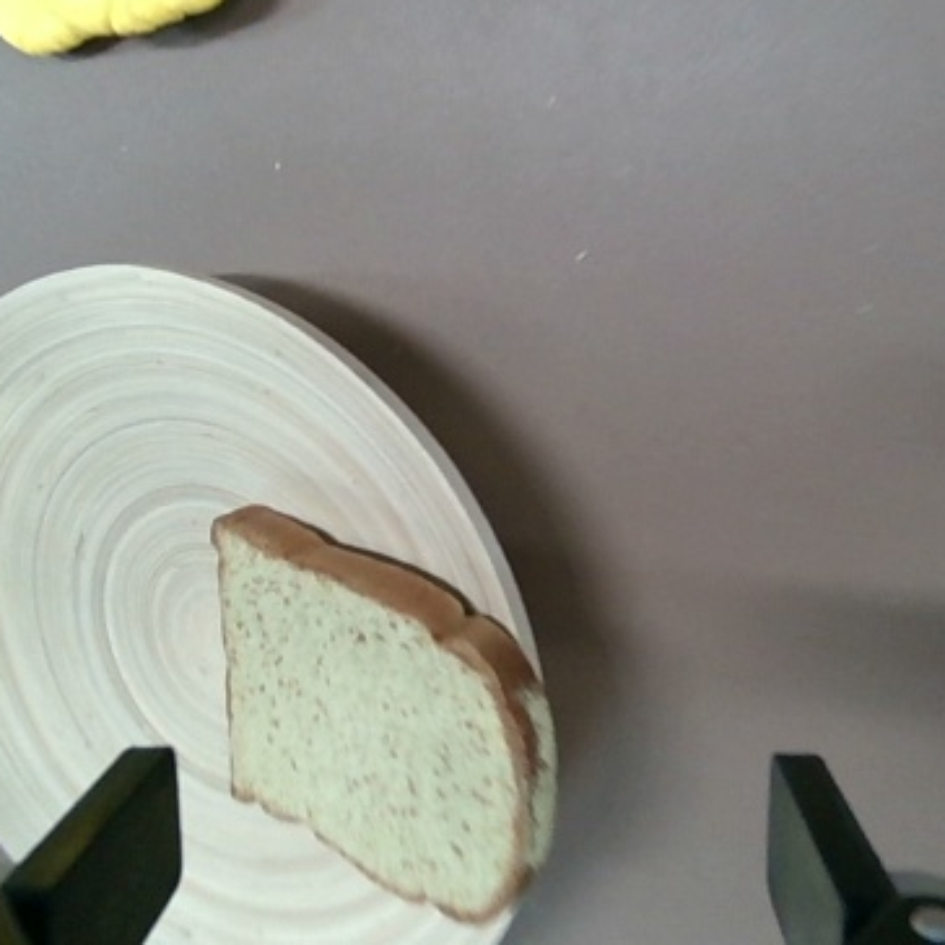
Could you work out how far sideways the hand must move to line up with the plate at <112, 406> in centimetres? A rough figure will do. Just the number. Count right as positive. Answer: -15
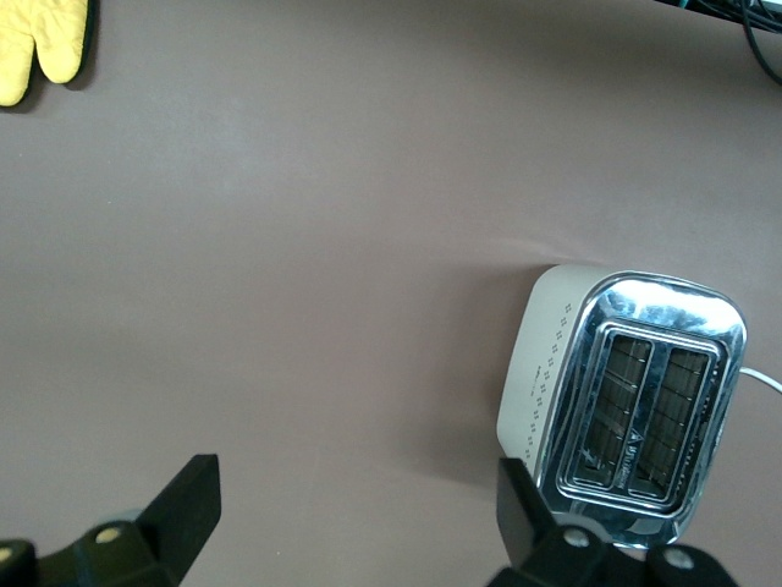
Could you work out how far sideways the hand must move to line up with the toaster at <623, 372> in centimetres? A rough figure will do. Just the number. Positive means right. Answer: +22
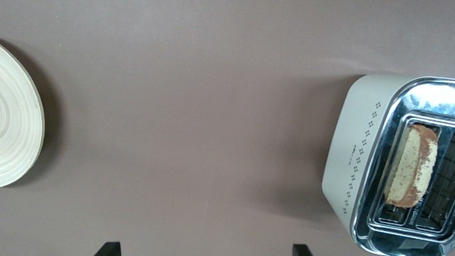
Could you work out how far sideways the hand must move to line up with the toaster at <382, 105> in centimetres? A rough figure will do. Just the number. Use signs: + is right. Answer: +21
